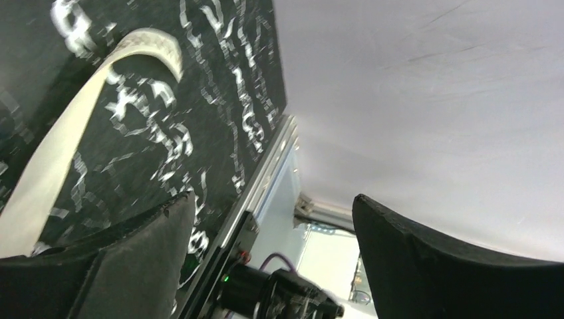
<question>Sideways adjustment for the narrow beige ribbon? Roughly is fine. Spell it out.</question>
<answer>Left by thirteen centimetres</answer>
